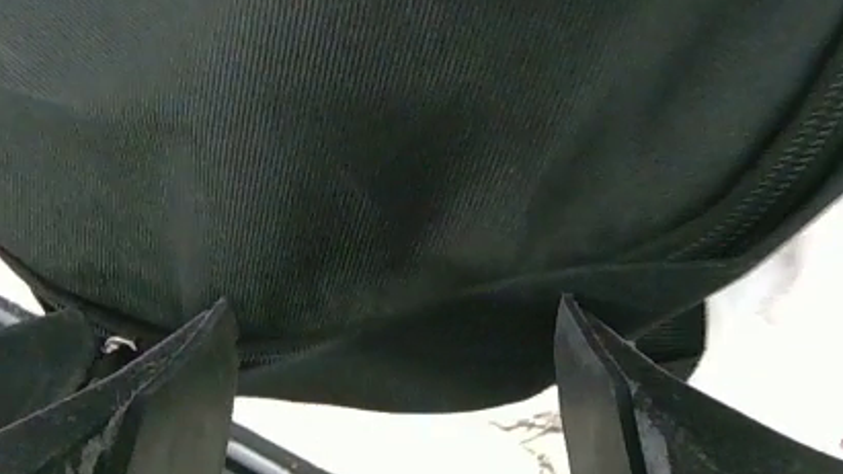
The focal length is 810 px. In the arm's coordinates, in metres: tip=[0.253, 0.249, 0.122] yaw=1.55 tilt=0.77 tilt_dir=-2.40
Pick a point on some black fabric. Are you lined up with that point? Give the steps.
Black fabric: at (374, 33)
Where the gripper would land if lowered vertically: (460, 280)
Error right in the picture ≈ -0.011 m
Error up in the picture ≈ 0.051 m
Picture right, in the arm's axes = (cos(yaw), sin(yaw)) = (cos(1.55), sin(1.55)) = (0.021, 1.000)
Picture up, in the arm's axes = (-sin(yaw), cos(yaw)) = (-1.000, 0.021)
Move = error right · picture right + error up · picture up = -0.011 · (0.021, 1.000) + 0.051 · (-1.000, 0.021) = (-0.051, -0.010) m
New position = tip + move = (0.253, 0.249) + (-0.051, -0.010) = (0.202, 0.239) m
Length of the move = √((-0.051)² + (-0.010)²) = 0.052 m
Lined up (within 0.02 m)? 0.052 ≥ 0.02, so no
